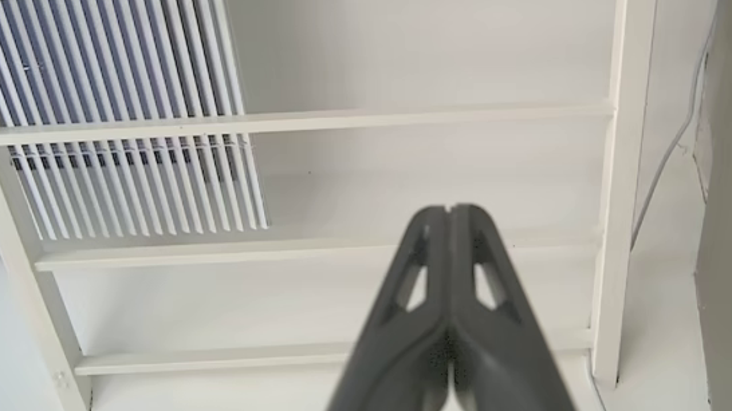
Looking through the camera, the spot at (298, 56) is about 35.6 inches away.
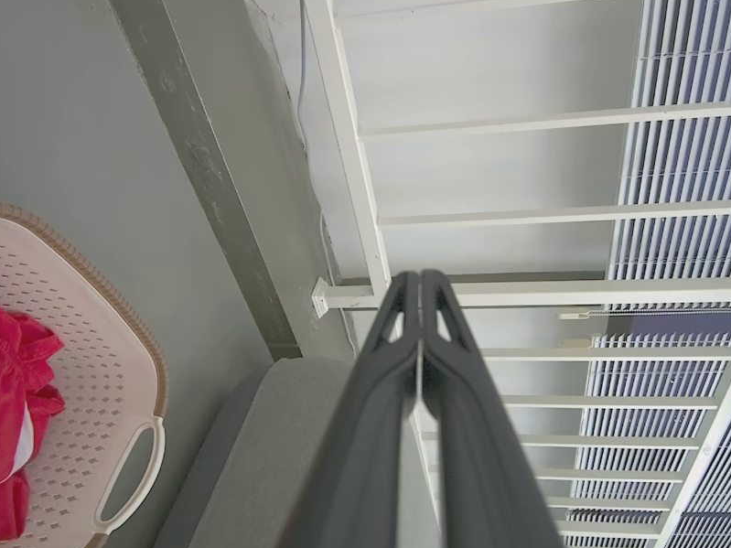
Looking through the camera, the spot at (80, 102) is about 22.5 inches away.
